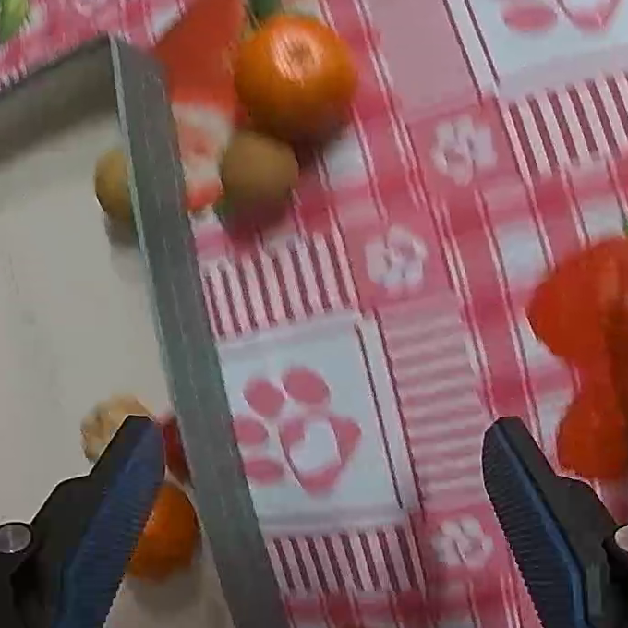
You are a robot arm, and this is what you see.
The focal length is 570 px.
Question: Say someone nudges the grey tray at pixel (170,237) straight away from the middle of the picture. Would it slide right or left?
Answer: Left.

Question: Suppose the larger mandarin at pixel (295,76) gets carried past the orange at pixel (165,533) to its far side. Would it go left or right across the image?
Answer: Left.

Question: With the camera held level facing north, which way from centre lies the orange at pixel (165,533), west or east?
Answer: West.

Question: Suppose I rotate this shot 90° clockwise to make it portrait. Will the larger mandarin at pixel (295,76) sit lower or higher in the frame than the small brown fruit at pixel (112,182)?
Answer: Lower.

